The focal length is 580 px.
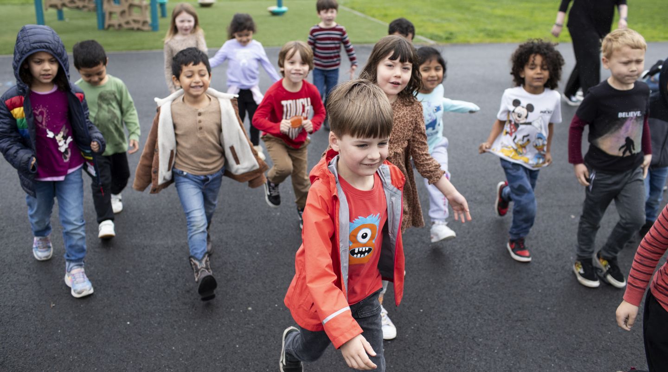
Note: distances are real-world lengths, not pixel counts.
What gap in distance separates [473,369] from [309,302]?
136 centimetres

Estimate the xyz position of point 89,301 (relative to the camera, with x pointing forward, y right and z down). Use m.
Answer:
(4.12, -1.74, 0.82)

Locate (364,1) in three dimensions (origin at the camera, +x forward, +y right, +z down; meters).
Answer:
(21.70, 1.14, -6.93)

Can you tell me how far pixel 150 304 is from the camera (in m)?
4.10

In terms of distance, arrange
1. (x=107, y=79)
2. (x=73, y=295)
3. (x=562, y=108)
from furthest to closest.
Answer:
(x=562, y=108), (x=107, y=79), (x=73, y=295)

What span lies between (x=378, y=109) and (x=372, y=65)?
1188 mm

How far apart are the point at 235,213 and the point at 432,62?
7.62 feet

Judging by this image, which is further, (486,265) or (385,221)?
(486,265)

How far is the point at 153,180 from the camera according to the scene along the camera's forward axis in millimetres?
4199

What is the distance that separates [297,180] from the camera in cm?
521

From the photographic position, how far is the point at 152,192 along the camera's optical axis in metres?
4.30

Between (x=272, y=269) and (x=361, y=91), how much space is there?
7.63ft

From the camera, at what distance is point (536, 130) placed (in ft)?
15.2

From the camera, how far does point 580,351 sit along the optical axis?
12.2ft

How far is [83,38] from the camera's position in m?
14.2

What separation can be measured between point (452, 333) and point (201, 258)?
1784 mm

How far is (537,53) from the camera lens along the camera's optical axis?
14.8ft

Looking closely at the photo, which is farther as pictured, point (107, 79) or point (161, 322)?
point (107, 79)

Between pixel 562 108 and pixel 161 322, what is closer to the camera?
pixel 161 322

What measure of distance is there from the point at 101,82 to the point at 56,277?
1.71m

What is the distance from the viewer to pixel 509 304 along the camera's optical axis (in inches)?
165

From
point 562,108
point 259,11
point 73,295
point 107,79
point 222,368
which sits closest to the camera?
point 222,368

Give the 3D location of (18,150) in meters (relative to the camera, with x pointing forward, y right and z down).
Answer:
(3.80, -2.08, -0.23)
